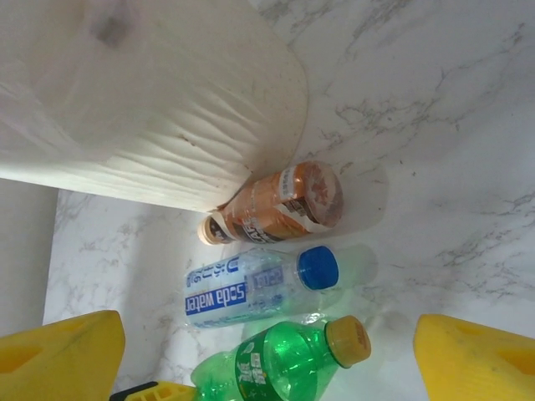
(1) Seen from the camera, would moving leftward make the gripper's sideways miss of the yellow cap seen at [348, 340] worse?
Solution: yes
(2) To tow the yellow cap seen at [348, 340] toward the nearer side edge of the picture, do you pull it left?
Solution: no
